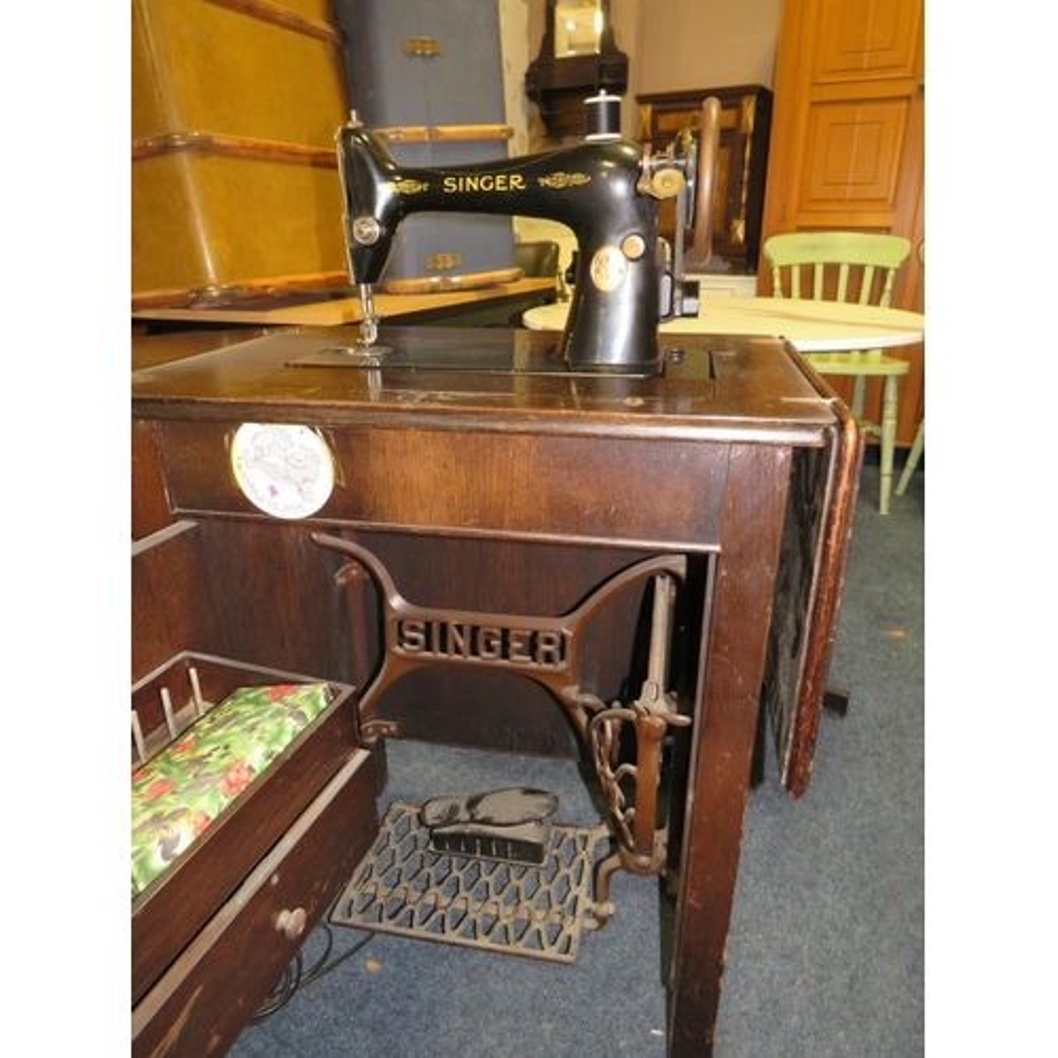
how long is the wooden panel @ (485, 483)
Give it in meters. A rough figure will do. 0.47 m
Estimate the distance between the camera and the wooden panel @ (485, 483). Give it in meters. A rough figure will do. 0.78 m
Actual length of the wooden cabinet top @ (487, 384), please. Give it in meters. A rough figure will do. 0.63 m
What is the longest dimension of the vintage sewing machine @ (566, 197) in meters? A rough figure will do. 0.36 m
